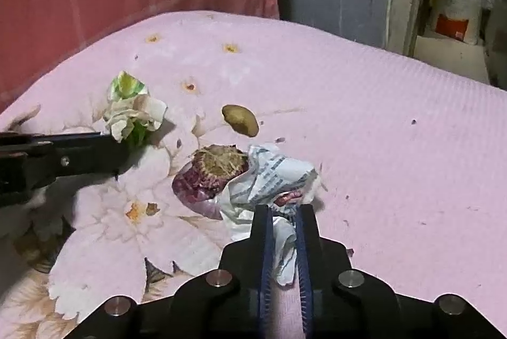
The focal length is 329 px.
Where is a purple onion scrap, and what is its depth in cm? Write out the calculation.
Pixel: (211, 175)
Edges: (190, 209), (226, 145)
Size in pixels = √((226 − 190)² + (209 − 145)²) = 73 px
True size ≈ 3.4 cm
Depth = focal length × true size / size in pixels = 329 × 3.4 / 73 = 15.3 cm
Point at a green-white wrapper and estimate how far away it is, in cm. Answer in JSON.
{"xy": [133, 110], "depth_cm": 15.8}
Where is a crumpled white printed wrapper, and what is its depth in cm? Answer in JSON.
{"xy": [277, 179], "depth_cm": 13.1}
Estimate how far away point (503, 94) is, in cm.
20.1
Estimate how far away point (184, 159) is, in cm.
16.3
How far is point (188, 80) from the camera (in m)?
0.213
